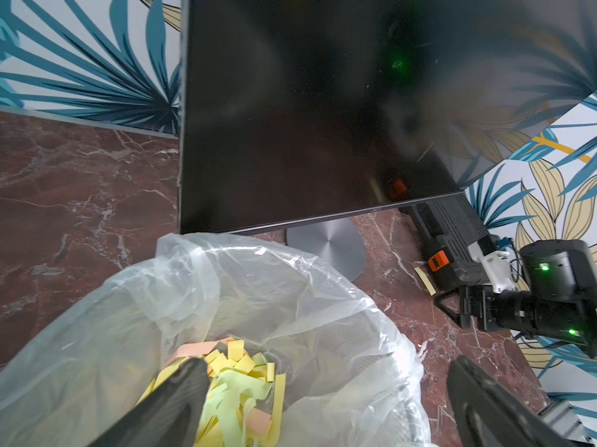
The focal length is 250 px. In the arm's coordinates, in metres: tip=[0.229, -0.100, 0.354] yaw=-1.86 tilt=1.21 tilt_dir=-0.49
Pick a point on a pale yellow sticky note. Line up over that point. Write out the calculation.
Pale yellow sticky note: at (274, 433)
Where the gripper would land: (215, 421)
Error right in the image ≈ 0.061 m
Error up in the image ≈ -0.010 m
Image right, in the arm's axes = (cos(yaw), sin(yaw)) = (cos(-1.86), sin(-1.86)) = (-0.285, -0.958)
Image up, in the arm's axes = (-sin(yaw), cos(yaw)) = (0.958, -0.285)
Move = error right × image right + error up × image up = 0.061 × (-0.285, -0.958) + (-0.010) × (0.958, -0.285) = (-0.027, -0.056) m
Goal = tip + move = (0.229, -0.100) + (-0.027, -0.056) = (0.202, -0.156) m
Length of the move = √((-0.027)² + (-0.056)²) = 0.062 m
Lined up before the move (within 0.02 m)? 0.062 ≥ 0.02, so no
